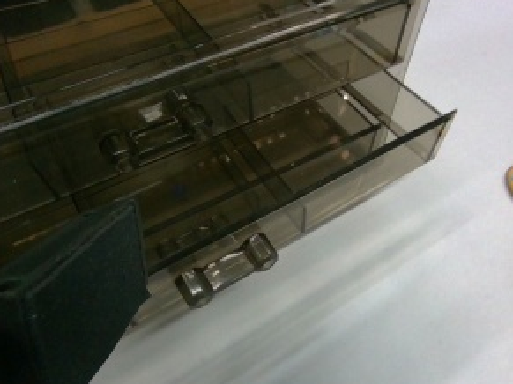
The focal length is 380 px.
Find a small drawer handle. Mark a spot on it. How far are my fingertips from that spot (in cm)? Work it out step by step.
Where the fingertips would meet: at (331, 221), depth ≈ 11.2 cm
Small drawer handle: at (201, 282), depth ≈ 12.2 cm
Ahead = object depth − fingertip depth = 12.2 − 11.2 = 1.0 cm
Right of the fingertips ≈ -4.0 cm
Down from the fingertips ≈ 2.0 cm
Total distance = √(ahead² + right² + down²) = √(1.0² + (-4.0)² + 2.0²) = 4.6 cm
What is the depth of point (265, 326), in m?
0.171
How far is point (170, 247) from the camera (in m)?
0.159
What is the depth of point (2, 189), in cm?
11.0
